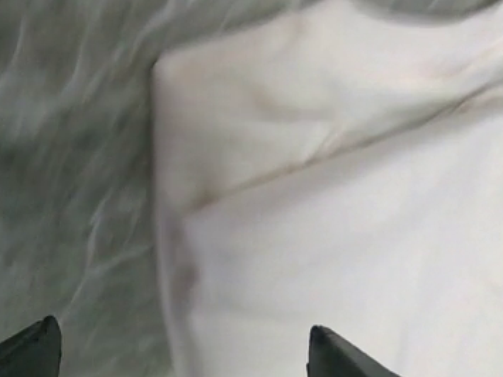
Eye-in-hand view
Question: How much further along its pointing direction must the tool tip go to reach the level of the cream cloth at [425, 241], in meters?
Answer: 0.102 meters.

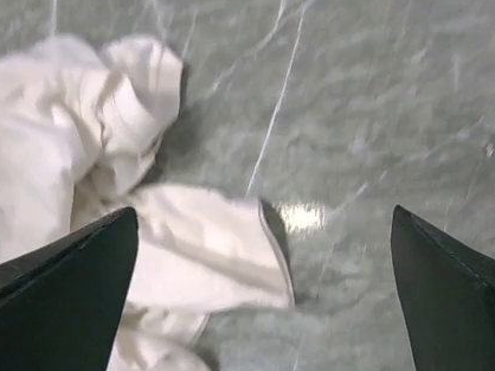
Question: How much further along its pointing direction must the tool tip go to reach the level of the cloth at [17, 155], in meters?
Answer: 0.143 meters.

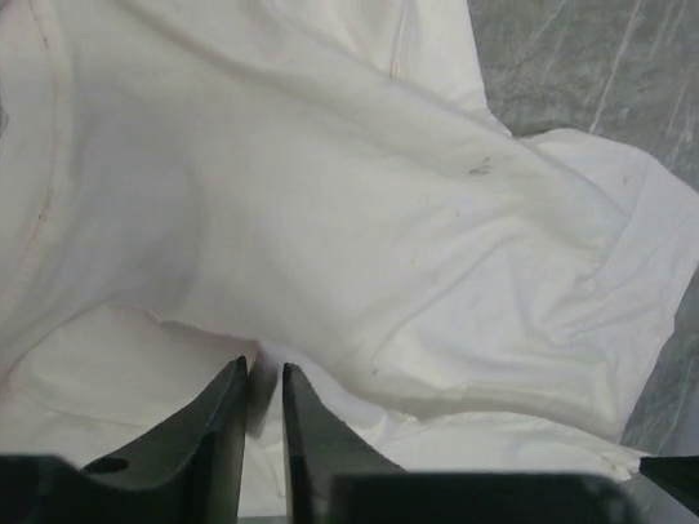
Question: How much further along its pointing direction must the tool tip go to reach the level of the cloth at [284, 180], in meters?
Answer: 0.155 meters.

